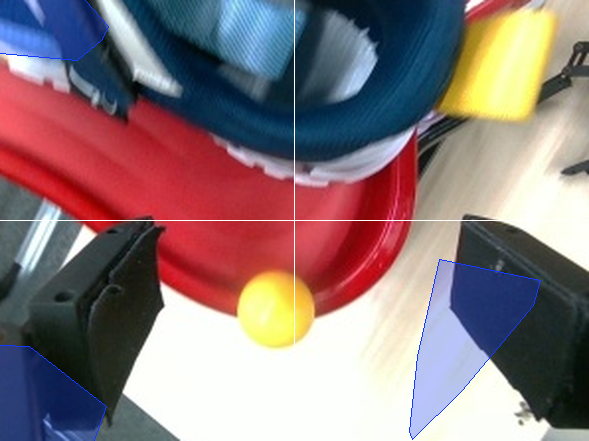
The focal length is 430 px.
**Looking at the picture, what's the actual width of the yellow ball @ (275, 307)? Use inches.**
around 1.2 inches

